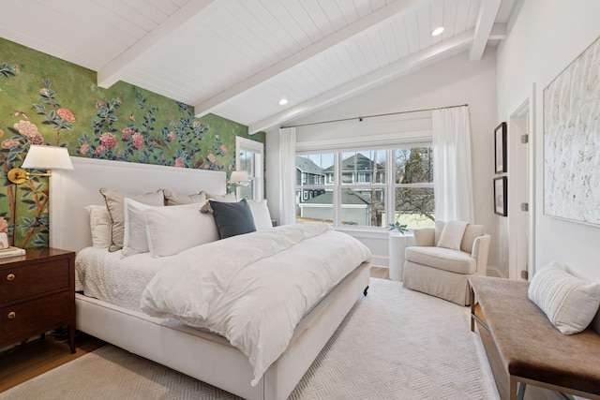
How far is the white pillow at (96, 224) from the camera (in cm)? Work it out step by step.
Endpoints: (96, 204), (104, 248)
True span ~ 36.9 cm
Span in pixels = sqrt((104 - 96)**2 + (248 - 204)**2) = 45 px
Focal length ~ 280 px
Depth = focal length * true span / span in pixels = 280 * 36.9 / 45 = 229.6 cm
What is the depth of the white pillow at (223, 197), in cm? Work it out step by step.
Endpoints: (205, 197), (236, 196)
True span ~ 36.7 cm
Span in pixels = sqrt((236 - 205)**2 + (197 - 196)**2) = 31 px
Depth = focal length * true span / span in pixels = 280 * 36.7 / 31 = 331.5 cm
